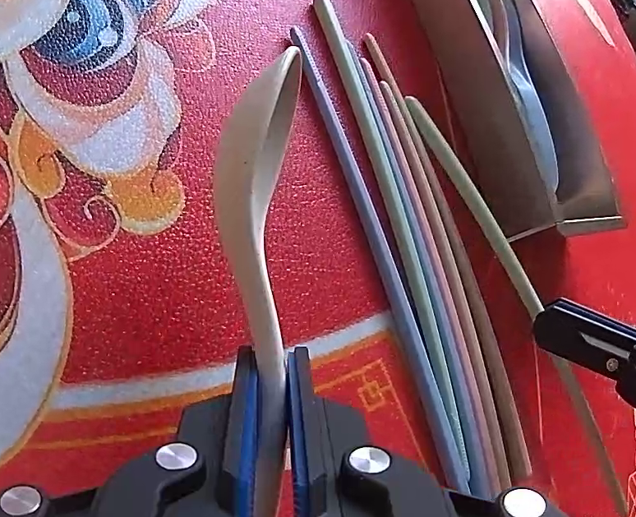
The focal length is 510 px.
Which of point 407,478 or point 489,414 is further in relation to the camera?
point 489,414

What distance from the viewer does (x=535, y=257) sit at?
26.4 cm

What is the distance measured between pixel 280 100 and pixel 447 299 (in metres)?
0.120

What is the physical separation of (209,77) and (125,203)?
6.2cm

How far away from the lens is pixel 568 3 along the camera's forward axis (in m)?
0.467

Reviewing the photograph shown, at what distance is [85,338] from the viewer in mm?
132

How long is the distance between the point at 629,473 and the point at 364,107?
0.303 meters

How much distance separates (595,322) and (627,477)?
0.184 meters

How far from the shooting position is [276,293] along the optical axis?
170 millimetres

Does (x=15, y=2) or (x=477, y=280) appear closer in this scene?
(x=15, y=2)

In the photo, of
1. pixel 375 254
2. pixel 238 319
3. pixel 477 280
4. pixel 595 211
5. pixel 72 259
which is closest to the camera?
pixel 72 259

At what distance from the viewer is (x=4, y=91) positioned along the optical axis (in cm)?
13.3

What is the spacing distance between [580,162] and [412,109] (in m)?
0.127

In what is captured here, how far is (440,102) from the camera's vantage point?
254mm

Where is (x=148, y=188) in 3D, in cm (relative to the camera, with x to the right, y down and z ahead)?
(-5.4, -2.2, 15.4)

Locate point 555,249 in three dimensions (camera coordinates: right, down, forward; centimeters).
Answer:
(14.2, -0.4, 28.0)

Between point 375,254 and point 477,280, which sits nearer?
point 375,254

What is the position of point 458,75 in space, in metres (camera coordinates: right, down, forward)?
(0.076, -0.096, 0.251)

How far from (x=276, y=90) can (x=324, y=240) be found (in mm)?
78

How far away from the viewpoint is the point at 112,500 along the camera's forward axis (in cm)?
6.7

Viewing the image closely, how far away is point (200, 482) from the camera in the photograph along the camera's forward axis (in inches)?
3.09

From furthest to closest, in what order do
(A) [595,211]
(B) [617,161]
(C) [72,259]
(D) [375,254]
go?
(B) [617,161]
(A) [595,211]
(D) [375,254]
(C) [72,259]

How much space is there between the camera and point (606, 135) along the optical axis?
1.289 feet
